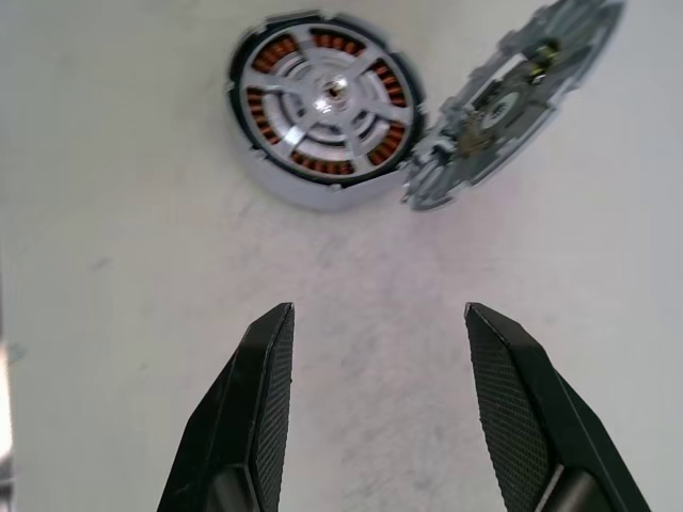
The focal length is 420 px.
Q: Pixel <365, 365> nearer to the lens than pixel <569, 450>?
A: No.
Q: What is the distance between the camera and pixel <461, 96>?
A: 18.4 cm.
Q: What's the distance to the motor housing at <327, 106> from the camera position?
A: 19.3 cm.
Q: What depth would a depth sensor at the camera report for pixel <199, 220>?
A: 18.1 cm.
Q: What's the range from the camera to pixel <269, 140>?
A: 18.0 cm.
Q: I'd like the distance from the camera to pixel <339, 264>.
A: 19.2 cm.
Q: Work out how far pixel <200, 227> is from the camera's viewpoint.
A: 18.0 cm.
